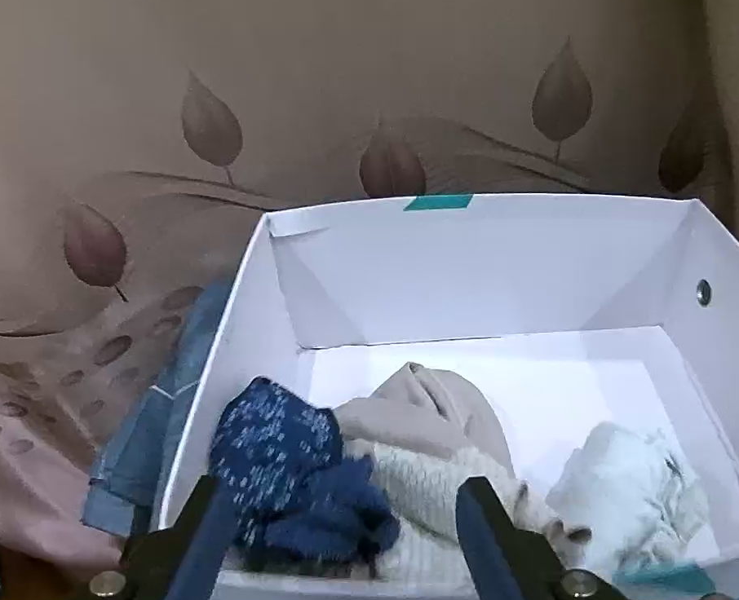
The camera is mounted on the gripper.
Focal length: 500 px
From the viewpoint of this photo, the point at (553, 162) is 0.423 metres away.
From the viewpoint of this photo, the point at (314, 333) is 0.358 metres away.
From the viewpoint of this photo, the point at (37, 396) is 0.443 metres away.
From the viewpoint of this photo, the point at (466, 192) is 0.454 metres away.
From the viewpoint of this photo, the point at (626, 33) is 0.326 metres away.
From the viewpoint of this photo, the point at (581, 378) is 0.324 metres away.
